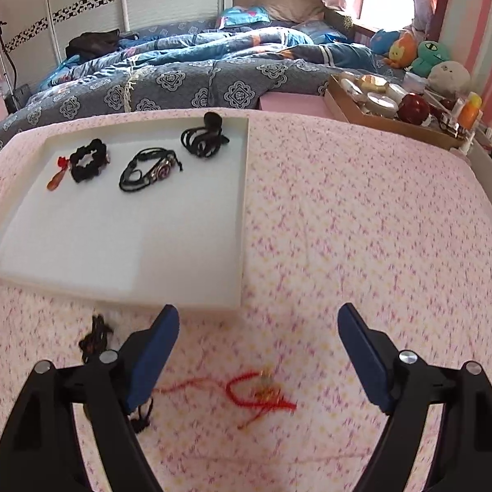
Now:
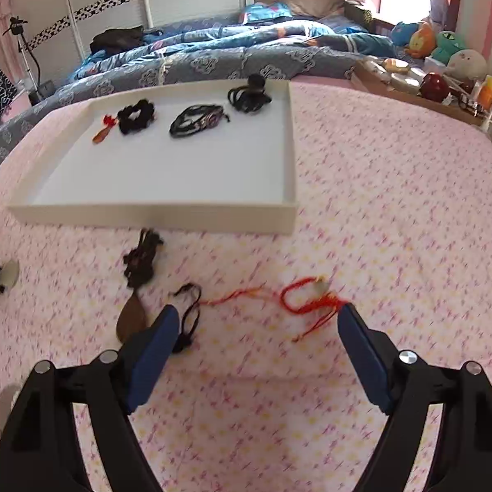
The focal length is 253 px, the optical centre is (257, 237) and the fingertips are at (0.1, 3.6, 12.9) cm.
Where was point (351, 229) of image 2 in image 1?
[302, 312]
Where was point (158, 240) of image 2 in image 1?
[108, 330]
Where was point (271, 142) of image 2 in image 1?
[224, 201]
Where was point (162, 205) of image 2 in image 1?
[106, 301]
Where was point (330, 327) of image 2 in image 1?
[274, 415]
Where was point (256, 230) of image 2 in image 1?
[202, 319]
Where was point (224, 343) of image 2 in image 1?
[177, 427]
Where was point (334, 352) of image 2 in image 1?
[277, 437]
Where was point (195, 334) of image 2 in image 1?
[151, 416]
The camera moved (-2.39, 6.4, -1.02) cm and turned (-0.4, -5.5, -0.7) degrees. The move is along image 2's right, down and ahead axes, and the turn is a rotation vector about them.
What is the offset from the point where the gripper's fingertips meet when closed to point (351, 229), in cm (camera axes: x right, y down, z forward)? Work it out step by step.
Match in image 1: (302, 312)
Lens distortion: small
Without the rotation = (302, 312) rotated by (0.4, 5.5, 0.7) degrees = (327, 312)
Shift in y = 312 - 229 = 83 px
Pixels from centre = 312 - 237 = 75 px
Depth = (focal length × move down - pixels from centre × move ahead) / shift = (253 × 6.4 - 75 × (-1.02)) / 83 = (1619.2 - (-76.5)) / 83 = 1695.7 / 83 = 20.4 cm
Right of the camera ≈ 8.0 cm
Down from the camera ≈ -0.7 cm
Offset = (right, down, depth) - fingertips = (8.0, -0.7, 20.4) - (0.1, 3.6, 12.9) = (7.9, -4.3, 7.5) cm
Between the fingers? no
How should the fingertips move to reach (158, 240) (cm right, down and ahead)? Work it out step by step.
Match in image 1: (108, 330)
Lens distortion: too large to triangulate
Depth ≈ 17.3 cm
Right of the camera ≈ -7.1 cm
Down from the camera ≈ 0.2 cm
Offset = (right, down, depth) - fingertips = (-7.1, 0.2, 17.3) - (0.1, 3.6, 12.9) = (-7.2, -3.4, 4.4) cm
Between the fingers? no
